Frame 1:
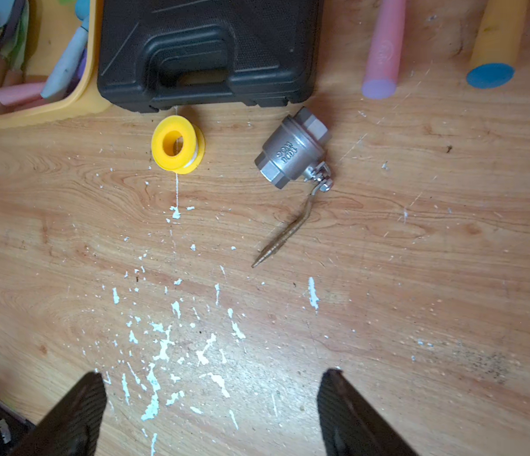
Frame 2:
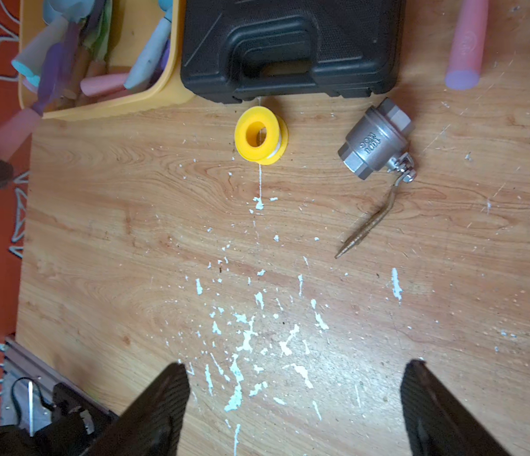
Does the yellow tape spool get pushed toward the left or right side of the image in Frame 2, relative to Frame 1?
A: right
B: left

A

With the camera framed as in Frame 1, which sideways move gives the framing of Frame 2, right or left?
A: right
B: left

B

